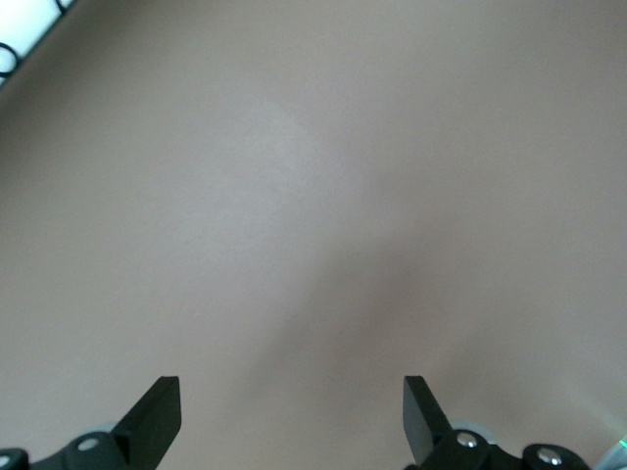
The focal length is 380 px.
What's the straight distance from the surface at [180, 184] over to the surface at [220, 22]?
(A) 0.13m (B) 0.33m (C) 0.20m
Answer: (C) 0.20m
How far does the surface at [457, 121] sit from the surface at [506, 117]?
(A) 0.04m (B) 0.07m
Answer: (B) 0.07m
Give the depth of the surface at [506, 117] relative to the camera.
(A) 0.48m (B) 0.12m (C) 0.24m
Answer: (A) 0.48m
